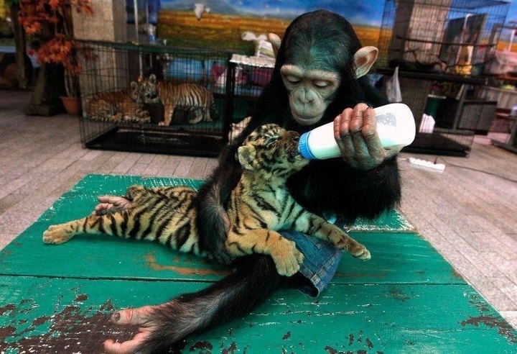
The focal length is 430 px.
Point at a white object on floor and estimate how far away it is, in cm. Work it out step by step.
Pixel: (426, 164)
Edge pixels: (408, 160), (444, 168)
Apparent span = √((444 − 408)² + (168 − 160)²) = 37 px
Real span ≈ 18.6 cm
Distance from the camera = focal length × real span / apparent span = 430 × 18.6 / 37 = 216.2 cm
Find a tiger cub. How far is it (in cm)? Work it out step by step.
Pixel: (244, 210)
Edge pixels: (49, 227), (362, 244)
Apparent span = √((362 − 49)² + (244 − 227)²) = 313 px
Real span ≈ 64.3 cm
Distance from the camera = focal length × real span / apparent span = 430 × 64.3 / 313 = 88.3 cm
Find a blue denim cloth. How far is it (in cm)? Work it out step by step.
Pixel: (315, 261)
Edge pixels: (305, 234), (324, 288)
Apparent span = √((324 − 305)² + (288 − 234)²) = 57 px
Real span ≈ 11.6 cm
Distance from the camera = focal length × real span / apparent span = 430 × 11.6 / 57 = 87.5 cm
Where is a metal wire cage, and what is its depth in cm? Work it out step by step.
Pixel: (145, 120)
Edge pixels: (80, 90), (230, 113)
Apparent span = √((230 − 80)² + (113 − 90)²) = 152 px
Real span ≈ 84.4 cm
Distance from the camera = focal length × real span / apparent span = 430 × 84.4 / 152 = 238.8 cm
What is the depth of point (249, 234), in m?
0.842
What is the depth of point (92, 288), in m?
0.837
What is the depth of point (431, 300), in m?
0.884
